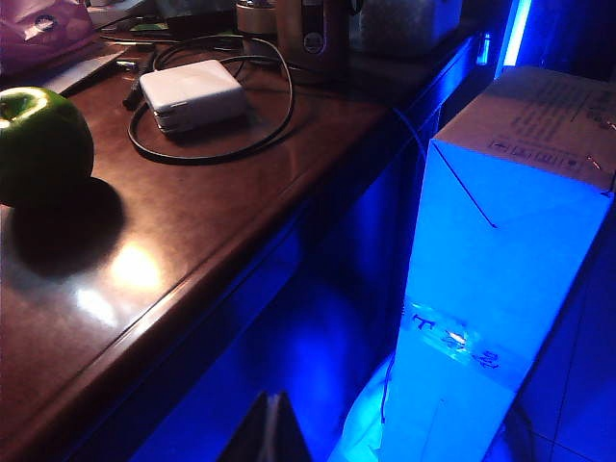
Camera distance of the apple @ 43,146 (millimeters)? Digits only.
277
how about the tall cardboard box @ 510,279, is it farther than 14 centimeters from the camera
Yep.
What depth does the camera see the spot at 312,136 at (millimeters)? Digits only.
375
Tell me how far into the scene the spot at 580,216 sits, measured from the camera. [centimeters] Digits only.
26.7
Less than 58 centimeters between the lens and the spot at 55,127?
Yep.
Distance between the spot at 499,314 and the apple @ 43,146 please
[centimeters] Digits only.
34.5
